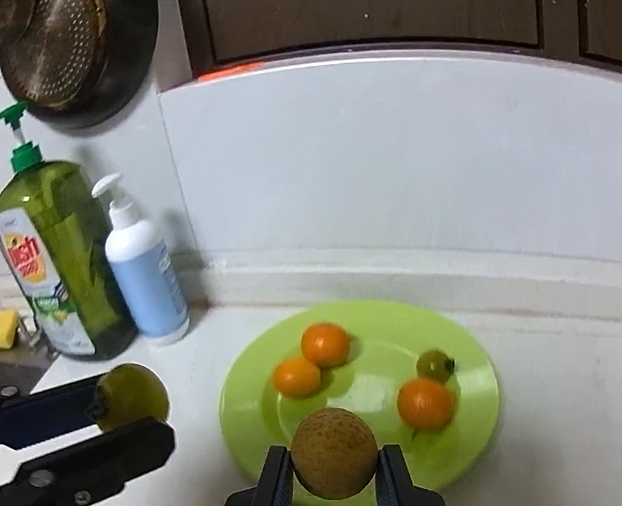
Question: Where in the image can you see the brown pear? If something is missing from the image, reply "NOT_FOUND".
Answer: column 335, row 452

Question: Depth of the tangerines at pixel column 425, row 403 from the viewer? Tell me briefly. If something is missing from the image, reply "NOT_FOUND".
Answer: Somewhere near 259 millimetres.

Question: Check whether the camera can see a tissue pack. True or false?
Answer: False.

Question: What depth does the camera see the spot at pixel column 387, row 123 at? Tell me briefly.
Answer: It's 351 millimetres away.

